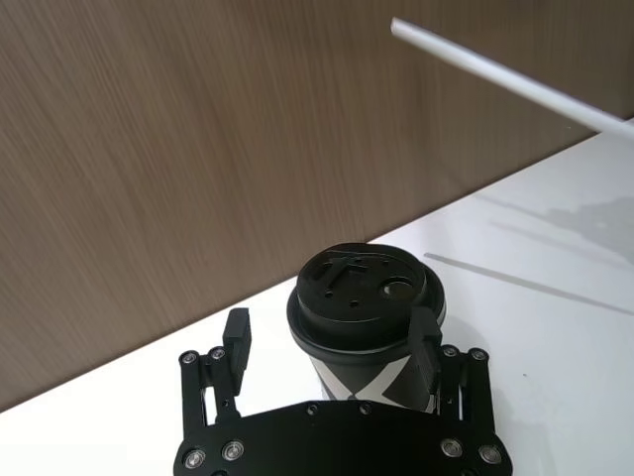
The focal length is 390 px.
<question>I want to know how far the spot at (275, 371) is from the camera.
A: 0.320 m B: 0.158 m C: 0.078 m</question>
<answer>A</answer>
<question>What is the distance between the camera and the spot at (500, 363)?
A: 0.277 m B: 0.031 m C: 0.064 m D: 0.133 m</question>
<answer>A</answer>
<question>Camera distance of the spot at (520, 377)?
A: 0.380 m B: 0.265 m</question>
<answer>B</answer>
<question>Distance to the spot at (128, 141) exceeds distance to the spot at (360, 331) by how much?
A: 0.104 m B: 0.053 m</question>
<answer>A</answer>
<question>Estimate how far from the lens the spot at (268, 449) is.
A: 0.167 m B: 0.096 m</question>
<answer>B</answer>
<question>Compute the depth of the spot at (277, 53) in camera coordinates.
A: 0.299 m B: 0.168 m</question>
<answer>A</answer>
<question>Let me check the distance from the spot at (268, 449) to the spot at (360, 331).
A: 0.087 m B: 0.155 m C: 0.049 m</question>
<answer>A</answer>
